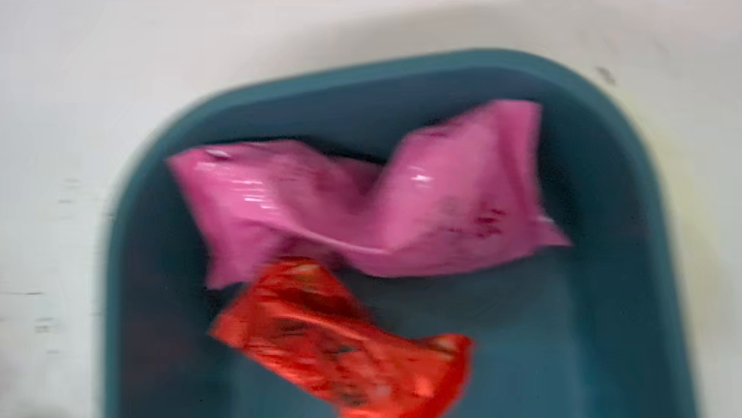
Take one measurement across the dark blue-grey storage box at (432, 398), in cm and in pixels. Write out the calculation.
Actual span ≈ 17.5 cm
Edges: (104, 414), (691, 386)
Apparent span = √((691 − 104)² + (414 − 386)²) = 588 px
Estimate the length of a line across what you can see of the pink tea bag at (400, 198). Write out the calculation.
Actual span ≈ 11.9 cm
Edges: (200, 230), (537, 177)
Apparent span = √((537 − 200)² + (230 − 177)²) = 341 px
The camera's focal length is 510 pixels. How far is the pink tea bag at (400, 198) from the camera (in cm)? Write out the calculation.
Distance = focal length × actual span / apparent span = 510 × 11.9 / 341 = 17.8 cm
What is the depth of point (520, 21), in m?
0.226
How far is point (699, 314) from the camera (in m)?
0.200
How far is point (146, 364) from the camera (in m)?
0.176
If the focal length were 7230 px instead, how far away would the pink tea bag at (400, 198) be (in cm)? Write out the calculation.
Distance = focal length × actual span / apparent span = 7230 × 11.9 / 341 = 252.3 cm
